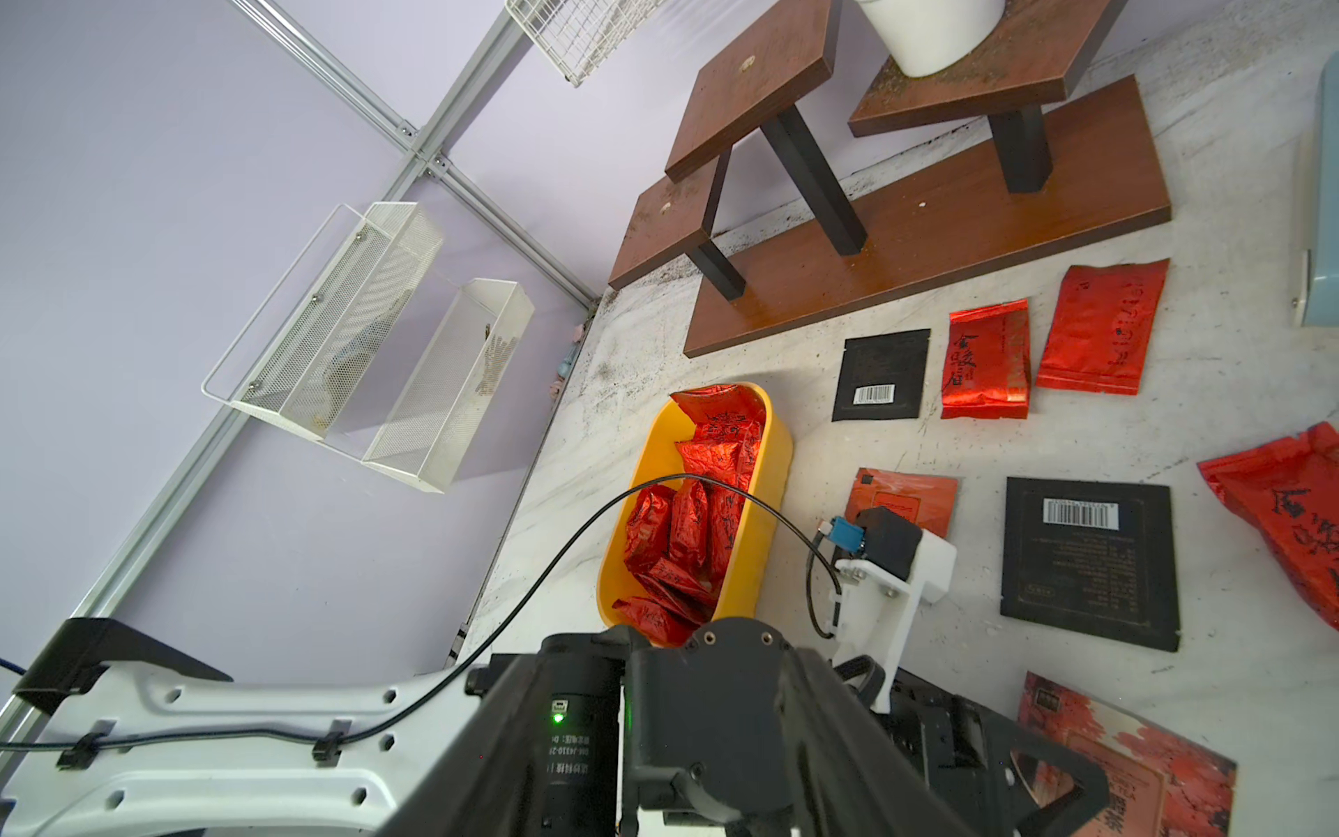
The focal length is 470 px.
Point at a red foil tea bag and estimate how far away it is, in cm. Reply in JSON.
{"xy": [1095, 353], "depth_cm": 32.7}
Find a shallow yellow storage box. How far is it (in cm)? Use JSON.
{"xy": [671, 428], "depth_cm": 54.4}
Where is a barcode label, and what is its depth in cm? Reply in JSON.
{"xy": [1071, 513], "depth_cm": 29.9}
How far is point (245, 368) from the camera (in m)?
0.640
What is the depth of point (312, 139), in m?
0.717
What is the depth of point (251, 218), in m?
0.659
